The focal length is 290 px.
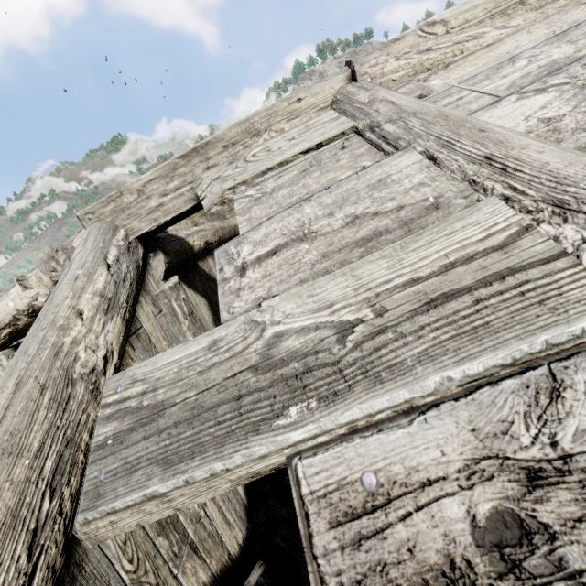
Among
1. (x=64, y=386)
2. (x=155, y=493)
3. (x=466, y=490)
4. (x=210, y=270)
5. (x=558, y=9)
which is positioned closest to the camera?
(x=466, y=490)

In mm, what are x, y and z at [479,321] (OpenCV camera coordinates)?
(532, 82, 836)

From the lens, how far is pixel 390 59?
2.16m

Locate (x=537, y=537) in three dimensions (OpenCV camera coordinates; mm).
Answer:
(471, 470, 564)

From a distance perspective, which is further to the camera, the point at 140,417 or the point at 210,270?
the point at 210,270

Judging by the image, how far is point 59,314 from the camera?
178cm

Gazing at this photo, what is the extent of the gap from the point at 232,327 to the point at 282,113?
1.97m

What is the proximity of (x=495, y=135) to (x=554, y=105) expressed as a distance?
0.35 meters

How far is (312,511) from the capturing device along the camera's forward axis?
72cm

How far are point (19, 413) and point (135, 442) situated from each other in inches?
28.1

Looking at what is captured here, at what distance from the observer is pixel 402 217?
122 cm

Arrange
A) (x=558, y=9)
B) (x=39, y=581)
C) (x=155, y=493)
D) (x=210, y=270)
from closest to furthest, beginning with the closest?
(x=155, y=493), (x=39, y=581), (x=558, y=9), (x=210, y=270)

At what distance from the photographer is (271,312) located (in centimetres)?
118

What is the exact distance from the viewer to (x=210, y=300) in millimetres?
4062

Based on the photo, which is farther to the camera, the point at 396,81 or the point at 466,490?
the point at 396,81

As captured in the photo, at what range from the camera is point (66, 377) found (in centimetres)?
152

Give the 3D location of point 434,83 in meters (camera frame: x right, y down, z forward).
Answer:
(0.97, -1.43, 2.01)

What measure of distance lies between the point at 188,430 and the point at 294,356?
44 centimetres

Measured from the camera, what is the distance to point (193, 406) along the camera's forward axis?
1.05 meters

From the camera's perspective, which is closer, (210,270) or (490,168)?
(490,168)

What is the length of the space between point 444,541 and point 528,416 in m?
0.34

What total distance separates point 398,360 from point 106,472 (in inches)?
42.3

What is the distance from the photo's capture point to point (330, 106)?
7.70 ft
